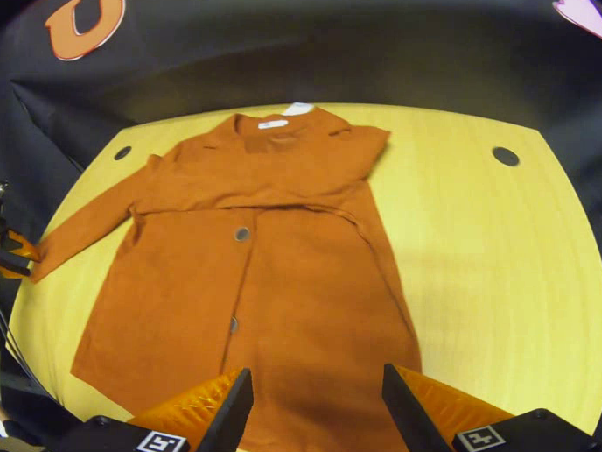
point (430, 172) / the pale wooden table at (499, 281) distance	220 millimetres
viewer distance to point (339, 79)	491 millimetres
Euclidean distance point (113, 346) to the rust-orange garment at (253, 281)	229 millimetres
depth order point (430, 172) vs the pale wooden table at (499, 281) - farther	point (430, 172)
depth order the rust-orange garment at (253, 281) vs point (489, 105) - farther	point (489, 105)
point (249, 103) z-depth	594 millimetres
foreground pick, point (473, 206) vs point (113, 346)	point (113, 346)
